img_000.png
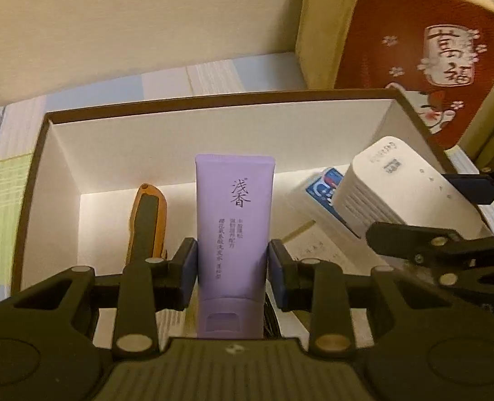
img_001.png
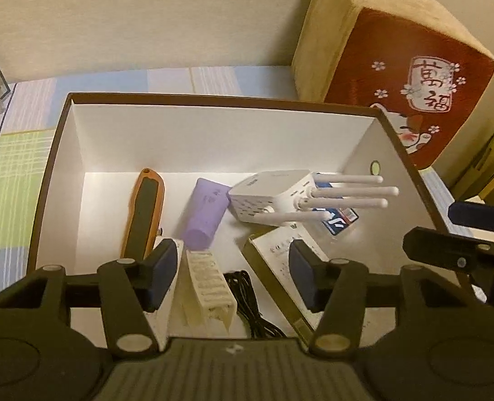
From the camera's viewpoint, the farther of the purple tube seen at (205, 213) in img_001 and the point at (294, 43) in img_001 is the point at (294, 43) in img_001.
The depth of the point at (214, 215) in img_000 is 0.151 m.
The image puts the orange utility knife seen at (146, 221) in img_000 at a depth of 0.307 m.
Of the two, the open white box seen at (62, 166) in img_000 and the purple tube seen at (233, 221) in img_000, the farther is the open white box.
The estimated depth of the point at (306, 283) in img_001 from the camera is 0.115 m.
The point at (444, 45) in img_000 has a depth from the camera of 0.299 m.
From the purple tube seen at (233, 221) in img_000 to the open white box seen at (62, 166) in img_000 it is 0.210 m.
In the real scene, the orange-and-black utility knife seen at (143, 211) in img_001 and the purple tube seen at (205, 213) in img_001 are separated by 0.064 m, point to point.
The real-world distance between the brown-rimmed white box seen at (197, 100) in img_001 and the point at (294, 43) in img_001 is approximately 0.336 m.
